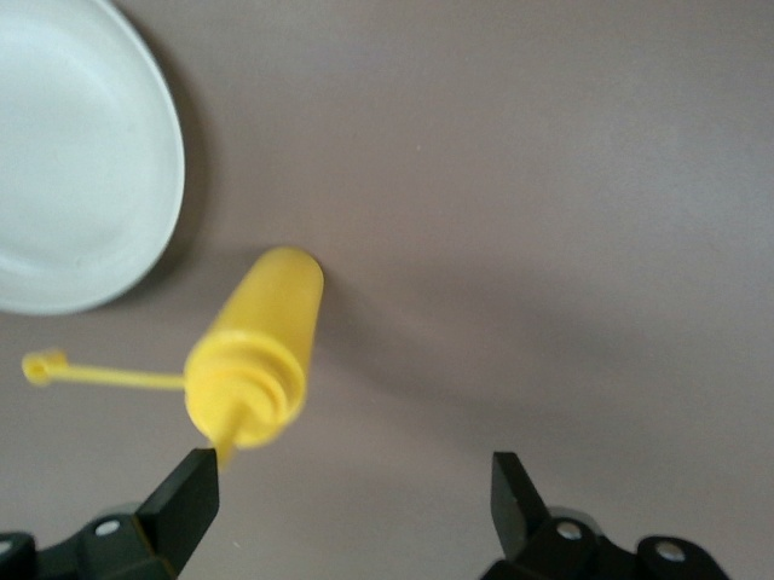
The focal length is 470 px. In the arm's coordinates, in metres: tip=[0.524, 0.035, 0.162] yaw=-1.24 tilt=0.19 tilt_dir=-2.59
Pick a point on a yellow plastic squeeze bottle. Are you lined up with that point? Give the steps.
Yellow plastic squeeze bottle: pixel (243, 380)
Going straight down, the gripper lands at: (361, 306)
Offset right in the image ≈ -0.043 m
Offset up in the image ≈ 0.022 m (as if seen from straight overhead; perspective puts the point's pixel below the landing spot)
Image right, in the arm's axes = (cos(yaw), sin(yaw)) = (cos(-1.24), sin(-1.24)) = (0.325, -0.946)
Image up, in the arm's axes = (-sin(yaw), cos(yaw)) = (0.946, 0.325)
Move = offset right * image right + offset up * image up = -0.043 * (0.325, -0.946) + 0.022 * (0.946, 0.325) = (0.007, 0.048) m
New position = tip + move = (0.524, 0.035) + (0.007, 0.048) = (0.531, 0.083) m
Length of the move = sqrt(0.007^2 + 0.048^2) = 0.049 m
Lined up (within 0.02 m)? 0.049 >= 0.02, so no
